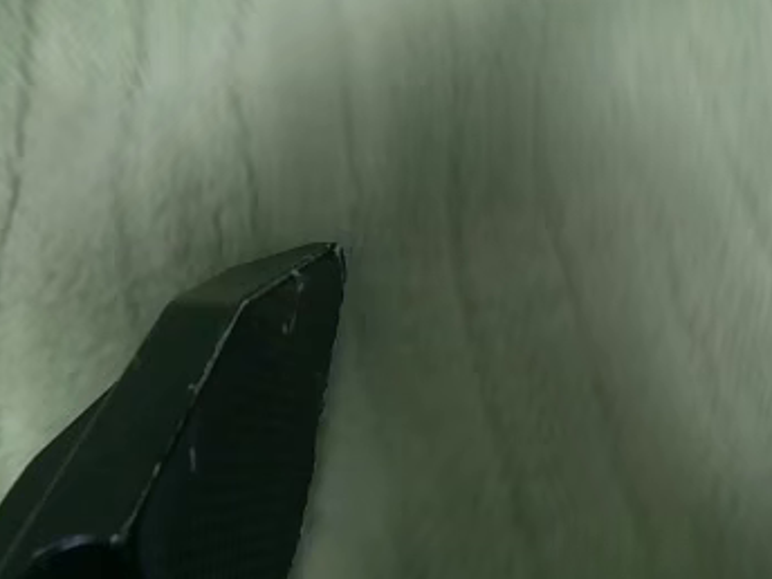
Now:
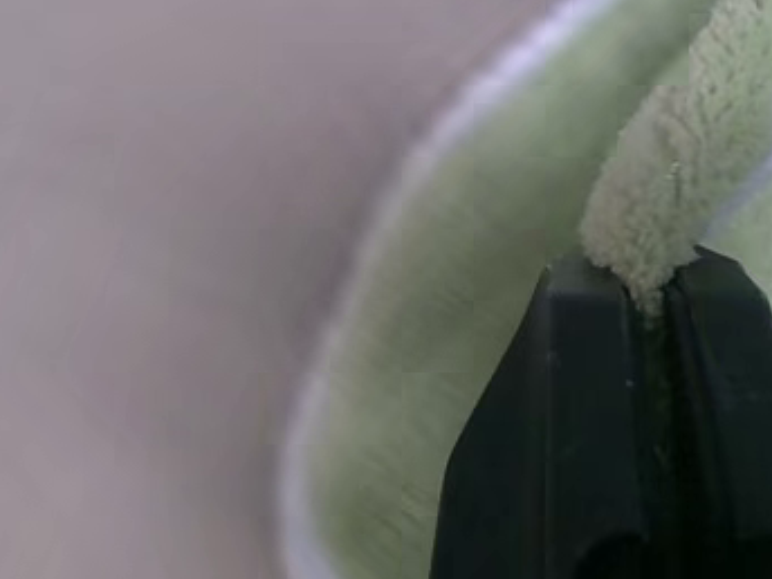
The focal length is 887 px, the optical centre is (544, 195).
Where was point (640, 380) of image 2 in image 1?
on the gripper
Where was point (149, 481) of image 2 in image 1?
out of view
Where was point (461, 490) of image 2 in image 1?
on the gripper
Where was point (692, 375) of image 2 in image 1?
on the gripper
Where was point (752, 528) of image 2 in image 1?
on the gripper
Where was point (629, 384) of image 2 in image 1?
on the gripper
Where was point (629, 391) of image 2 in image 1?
on the gripper
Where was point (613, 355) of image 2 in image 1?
on the gripper
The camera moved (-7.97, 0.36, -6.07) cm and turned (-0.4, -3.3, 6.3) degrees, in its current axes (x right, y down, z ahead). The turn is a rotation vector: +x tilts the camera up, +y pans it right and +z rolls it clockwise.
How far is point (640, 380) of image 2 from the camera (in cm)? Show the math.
Same point in image 1: it moves with the camera, so can't triangulate
Estimated depth ~ 7.2 cm
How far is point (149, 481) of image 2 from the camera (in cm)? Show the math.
Same point in image 1: out of view, so can't triangulate
Estimated depth ~ 14.3 cm
